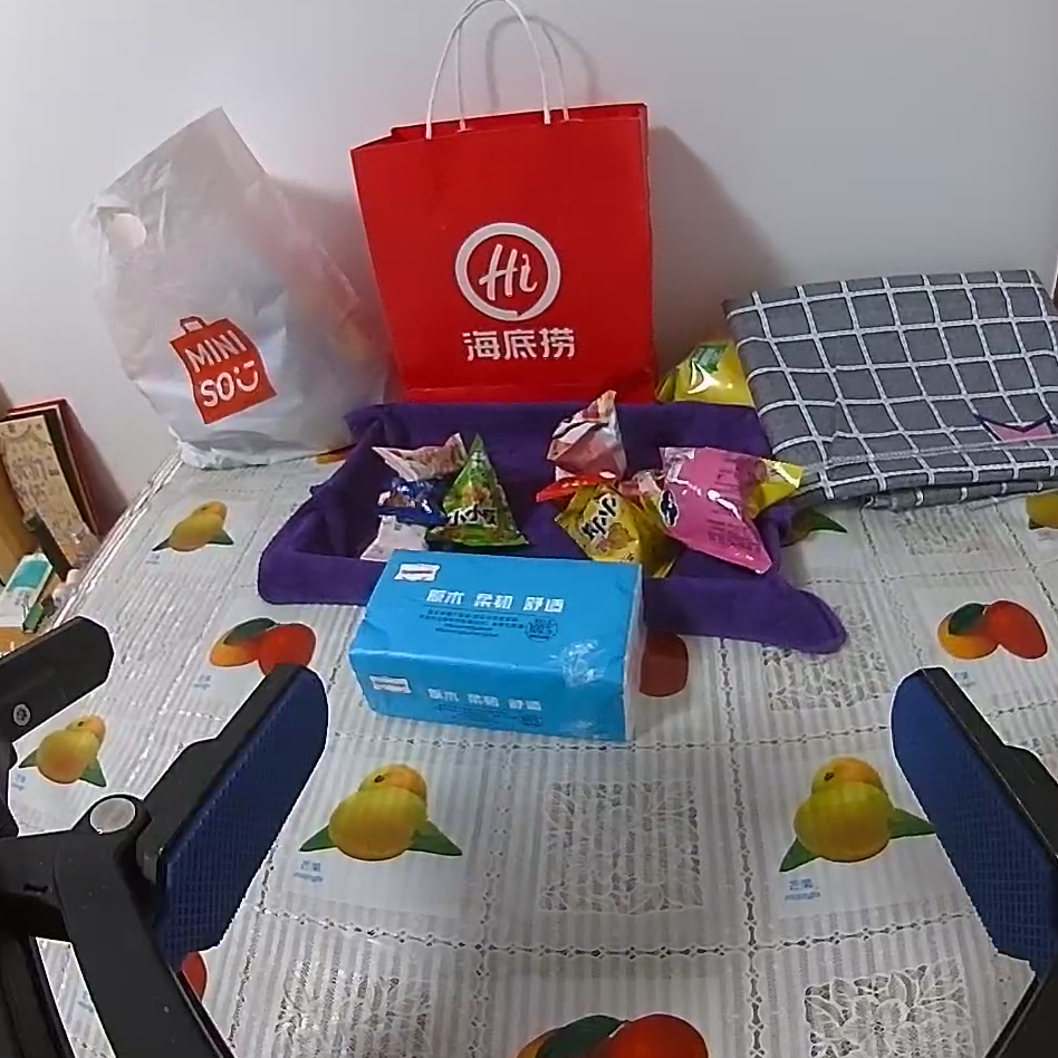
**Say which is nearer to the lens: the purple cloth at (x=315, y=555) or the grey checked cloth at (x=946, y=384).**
the purple cloth

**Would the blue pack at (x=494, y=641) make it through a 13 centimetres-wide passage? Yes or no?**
yes

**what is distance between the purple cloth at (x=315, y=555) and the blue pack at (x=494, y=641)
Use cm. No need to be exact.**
17 centimetres

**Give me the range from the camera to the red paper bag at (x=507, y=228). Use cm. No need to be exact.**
50 centimetres

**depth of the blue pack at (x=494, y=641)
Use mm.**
346 millimetres

